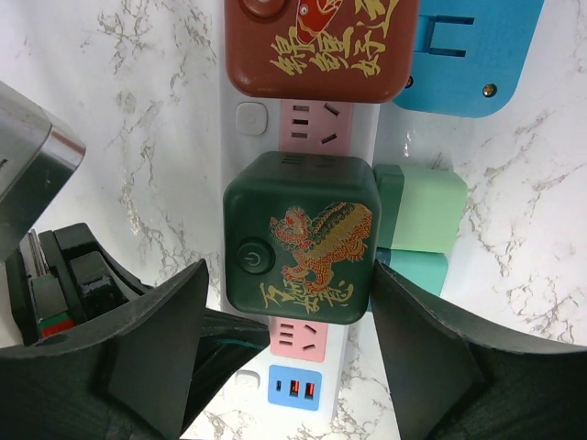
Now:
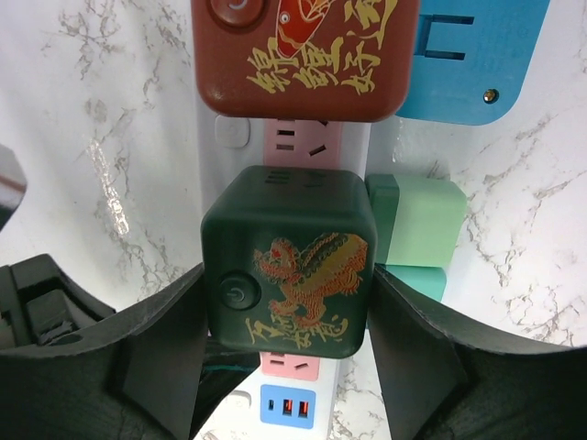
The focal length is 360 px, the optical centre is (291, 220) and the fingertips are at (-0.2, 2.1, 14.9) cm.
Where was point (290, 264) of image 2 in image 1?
[302, 231]
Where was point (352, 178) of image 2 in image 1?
[360, 162]
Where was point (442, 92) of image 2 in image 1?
[445, 86]
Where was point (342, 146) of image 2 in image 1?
[351, 134]
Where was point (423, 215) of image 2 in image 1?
[426, 203]
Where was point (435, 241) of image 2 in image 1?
[437, 227]
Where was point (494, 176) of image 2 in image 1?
[495, 168]
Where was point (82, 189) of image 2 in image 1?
[109, 175]
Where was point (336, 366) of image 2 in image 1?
[341, 347]
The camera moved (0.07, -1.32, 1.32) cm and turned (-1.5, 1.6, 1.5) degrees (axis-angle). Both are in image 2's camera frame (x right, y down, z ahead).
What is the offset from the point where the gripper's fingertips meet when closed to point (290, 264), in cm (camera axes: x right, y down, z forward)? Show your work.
In image 1: (302, 231)
Lens distortion: small
With the camera's turn undone = (302, 231) rotated by (1.5, -1.6, -1.5) degrees = (292, 221)
Parallax in y = 221 - 264 = -43 px
Pixels from centre = 221 - 220 = 1 px
Depth = (focal length * move down - pixels from centre * move ahead) / parallax = (360 * (-1.32) - 1 * 1.32) / (-43) = (-475.2 - 1.32) / (-43) = -476.52 / (-43) = 11.1 cm
Right of the camera = (x - centre x) * depth / focal length = (290 - 291) * 11.1 / 360 = 0.0 cm
Down from the camera = (y - centre y) * depth / focal length = (264 - 220) * 11.1 / 360 = 1.4 cm
Offset = (right, down, depth) - fingertips = (0.0, 1.4, 11.1) - (-0.2, 2.1, 14.9) = (0.2, -0.7, -3.8) cm
Between the fingers? no
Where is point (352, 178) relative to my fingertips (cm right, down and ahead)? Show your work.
In image 1: (360, 162)
Lens distortion: small
With the camera's turn undone = (360, 162) rotated by (1.5, -1.6, -1.5) degrees = (348, 151)
Parallax in y = 151 - 178 = -27 px
Pixels from centre = 151 - 220 = -69 px
Depth = (focal length * move down - pixels from centre * move ahead) / parallax = (360 * (-1.32) - (-69) * 1.32) / (-27) = (-475.2 - (-91.08)) / (-27) = -384.12 / (-27) = 14.2 cm
Right of the camera = (x - centre x) * depth / focal length = (352 - 291) * 14.2 / 360 = 2.4 cm
Down from the camera = (y - centre y) * depth / focal length = (178 - 220) * 14.2 / 360 = -1.7 cm
Offset = (right, down, depth) - fingertips = (2.4, -1.7, 14.2) - (-0.2, 2.1, 14.9) = (2.6, -3.8, -0.7) cm
Between the fingers? no
